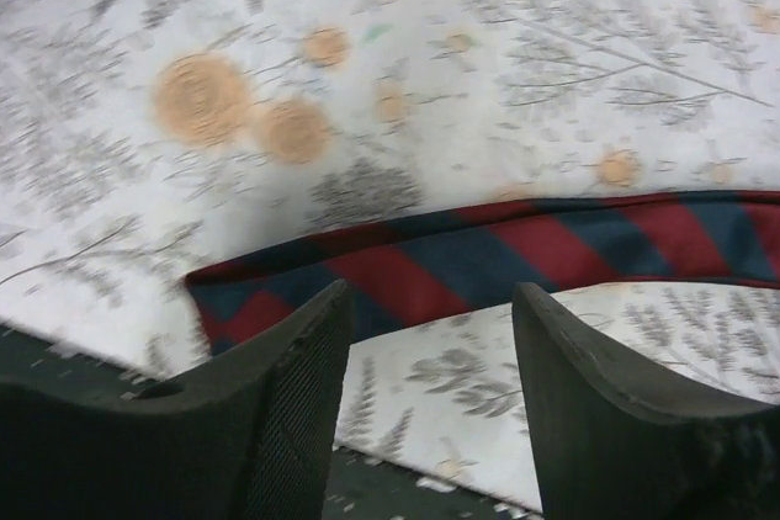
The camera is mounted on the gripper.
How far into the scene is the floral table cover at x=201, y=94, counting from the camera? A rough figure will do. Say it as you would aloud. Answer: Twenty-two centimetres.
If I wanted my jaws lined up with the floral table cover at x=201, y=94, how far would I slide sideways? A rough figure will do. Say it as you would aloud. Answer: Ten centimetres to the left.
